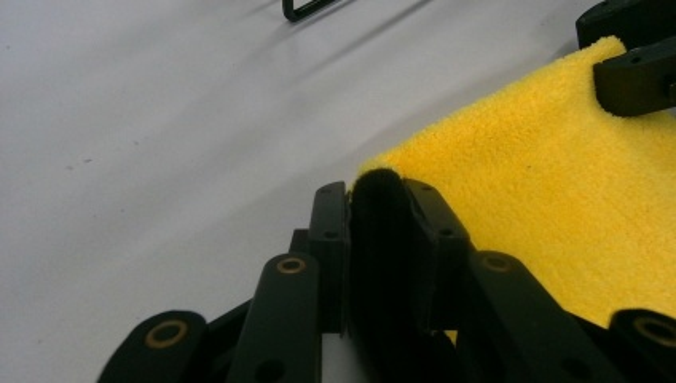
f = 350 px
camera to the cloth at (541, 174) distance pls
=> Looks like 4.1 in.
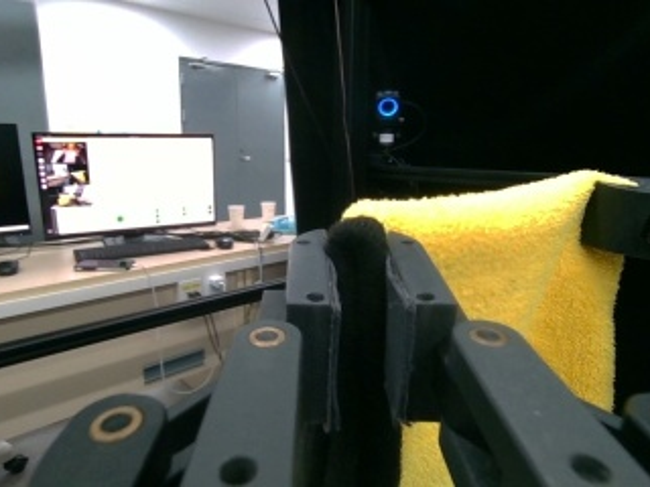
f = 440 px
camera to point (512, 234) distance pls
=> Looks like 5.7 in.
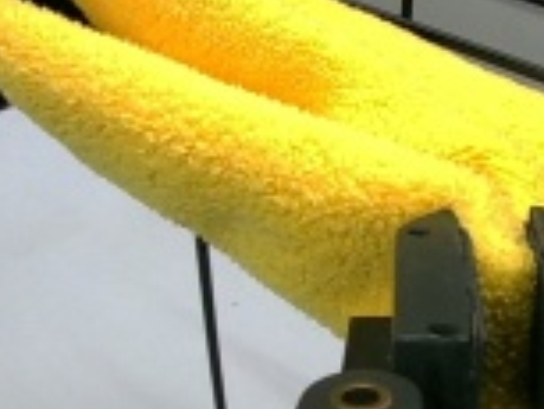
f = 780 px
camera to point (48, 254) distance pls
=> Looks like 22.6 in.
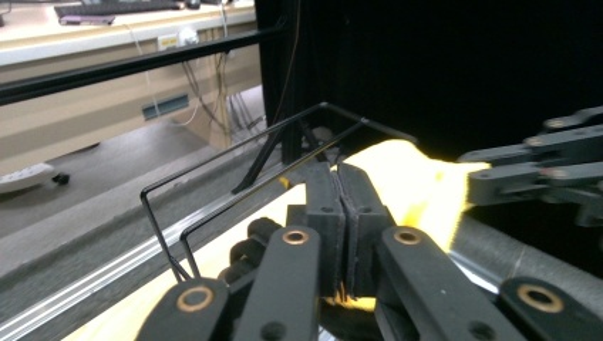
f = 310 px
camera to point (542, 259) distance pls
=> Looks like 46.0 in.
